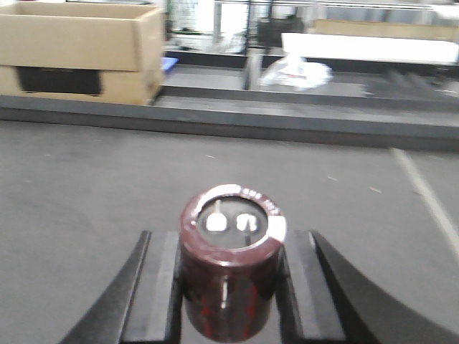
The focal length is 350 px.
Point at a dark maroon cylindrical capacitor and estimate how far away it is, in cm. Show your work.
Position in the image: (228, 277)
Edges: (181, 253), (276, 273)
Apparent size = √((276 − 181)² + (273 − 253)²) = 97 px
True size ≈ 2.8 cm
Distance = focal length × true size / apparent size = 350 × 2.8 / 97 = 10.1 cm
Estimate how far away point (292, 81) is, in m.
1.625
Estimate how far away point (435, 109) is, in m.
1.159
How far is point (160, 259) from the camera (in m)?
0.096
